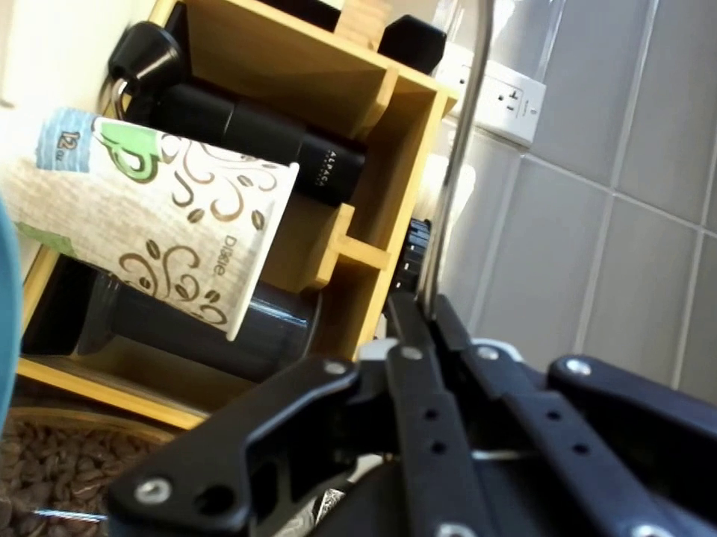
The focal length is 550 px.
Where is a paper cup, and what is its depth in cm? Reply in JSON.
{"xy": [156, 206], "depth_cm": 21.7}
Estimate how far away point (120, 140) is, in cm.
22.5
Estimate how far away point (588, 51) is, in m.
0.558
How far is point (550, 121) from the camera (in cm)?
53.3
